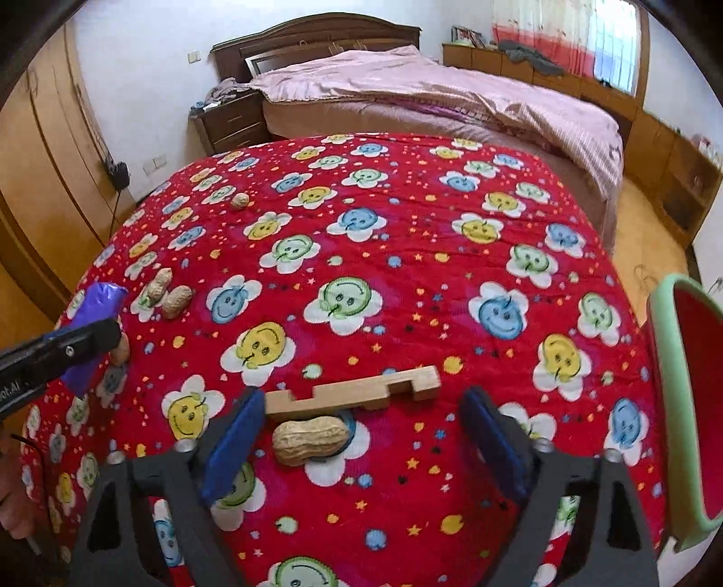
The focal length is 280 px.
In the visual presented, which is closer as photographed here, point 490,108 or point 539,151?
point 539,151

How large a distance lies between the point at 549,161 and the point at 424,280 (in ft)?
2.27

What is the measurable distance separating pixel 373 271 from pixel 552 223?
0.16 m

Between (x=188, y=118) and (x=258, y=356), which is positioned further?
(x=188, y=118)

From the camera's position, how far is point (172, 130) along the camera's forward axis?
1238mm

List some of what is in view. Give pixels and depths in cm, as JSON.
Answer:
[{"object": "wooden block", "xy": [357, 392], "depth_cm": 11.3}, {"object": "peanut", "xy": [310, 440], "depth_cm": 10.0}]

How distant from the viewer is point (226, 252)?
18.8cm

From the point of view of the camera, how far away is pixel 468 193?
209 millimetres

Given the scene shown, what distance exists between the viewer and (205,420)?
116mm

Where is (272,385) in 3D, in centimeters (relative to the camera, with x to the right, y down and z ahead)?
(-4.3, 3.4, 12.5)

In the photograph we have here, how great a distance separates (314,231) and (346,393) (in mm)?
124

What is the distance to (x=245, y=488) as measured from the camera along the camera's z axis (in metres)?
0.10

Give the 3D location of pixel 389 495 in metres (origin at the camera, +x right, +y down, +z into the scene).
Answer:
(0.011, 0.072, 0.094)

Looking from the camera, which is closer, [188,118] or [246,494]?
[246,494]

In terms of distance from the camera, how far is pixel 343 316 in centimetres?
14.6

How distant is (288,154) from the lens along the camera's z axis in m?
0.29

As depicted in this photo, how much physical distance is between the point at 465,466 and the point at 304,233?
0.17 metres

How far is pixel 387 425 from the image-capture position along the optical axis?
4.40 inches
